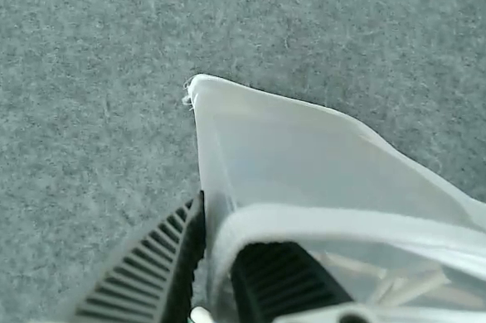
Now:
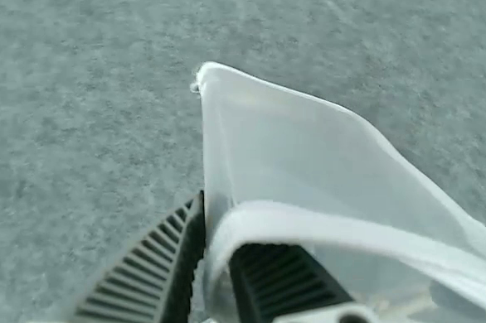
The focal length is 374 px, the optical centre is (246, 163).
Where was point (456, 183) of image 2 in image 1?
[397, 133]
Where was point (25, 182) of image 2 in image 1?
out of view
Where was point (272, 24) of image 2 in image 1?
[190, 12]
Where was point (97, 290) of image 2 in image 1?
on the gripper
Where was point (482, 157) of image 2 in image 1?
[418, 104]
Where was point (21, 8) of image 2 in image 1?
out of view
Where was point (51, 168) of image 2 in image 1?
out of view
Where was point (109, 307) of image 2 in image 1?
on the gripper
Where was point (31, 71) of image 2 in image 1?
out of view
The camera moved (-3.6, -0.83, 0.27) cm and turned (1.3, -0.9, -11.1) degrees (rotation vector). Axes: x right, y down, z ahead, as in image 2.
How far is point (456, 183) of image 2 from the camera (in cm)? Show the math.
In image 1: (397, 133)
Lens distortion: small
Corrected for the turn = (397, 133) rotated by (-1.3, 0.9, 11.1) degrees = (406, 172)
Parallax in x = 406 - 456 = -50 px
Pixels from centre = 406 - 246 = 160 px
Depth = (focal length * move right - pixels from centre * move ahead) / parallax = (374 * (-3.6) - 160 * 0.27) / (-50) = (-1346.4 - 43.2) / (-50) = -1389.6 / (-50) = 27.8 cm
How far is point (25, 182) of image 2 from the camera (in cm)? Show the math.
In image 1: out of view, so can't triangulate
Depth: about 24.9 cm
